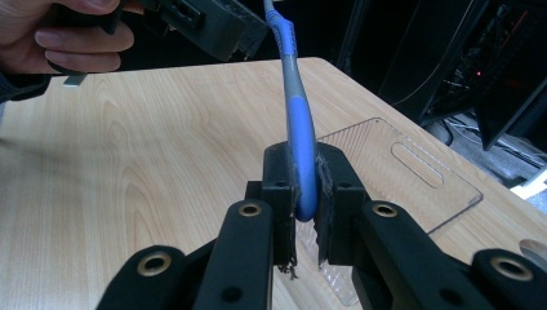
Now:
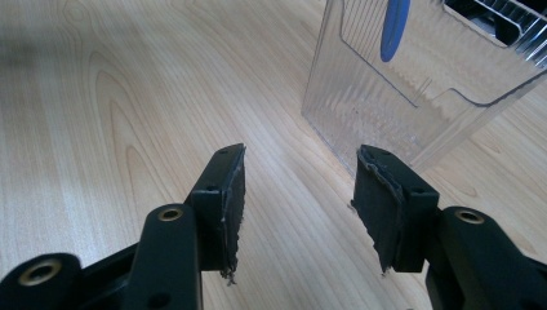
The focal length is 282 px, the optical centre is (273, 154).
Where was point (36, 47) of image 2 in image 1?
[84, 163]
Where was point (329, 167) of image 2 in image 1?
[309, 274]
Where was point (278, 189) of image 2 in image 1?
hidden
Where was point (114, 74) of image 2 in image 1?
[140, 187]
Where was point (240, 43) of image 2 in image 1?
[242, 159]
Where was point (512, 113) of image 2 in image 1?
[471, 223]
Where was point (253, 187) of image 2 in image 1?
hidden
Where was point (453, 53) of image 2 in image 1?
[402, 186]
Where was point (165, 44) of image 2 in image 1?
[183, 161]
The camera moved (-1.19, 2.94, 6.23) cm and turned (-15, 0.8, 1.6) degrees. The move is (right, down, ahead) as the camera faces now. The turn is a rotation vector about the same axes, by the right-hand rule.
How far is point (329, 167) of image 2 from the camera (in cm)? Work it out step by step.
Match in image 1: (309, 274)
Lens distortion: small
Without the rotation = (309, 274) rotated by (15, -0.8, -1.6) degrees = (305, 193)
Parallax in y = 193 - 167 = 26 px
Pixels from centre = 193 - 154 = 39 px
Depth = (focal length * move down - pixels from centre * move ahead) / parallax = (282 * 2.94 - 39 * 6.23) / 26 = (829.08 - 242.97) / 26 = 586.11 / 26 = 22.5 cm
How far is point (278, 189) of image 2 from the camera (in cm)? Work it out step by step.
Match in image 1: hidden, so can't triangulate
Depth by eye: about 20.3 cm
